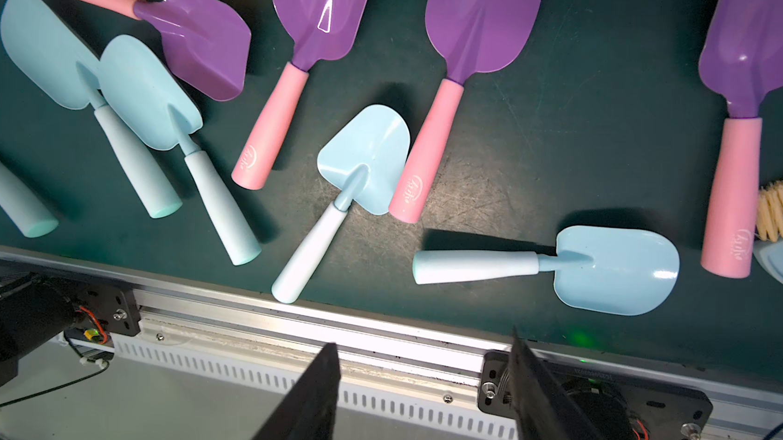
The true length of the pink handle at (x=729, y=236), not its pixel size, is 3.9 inches.
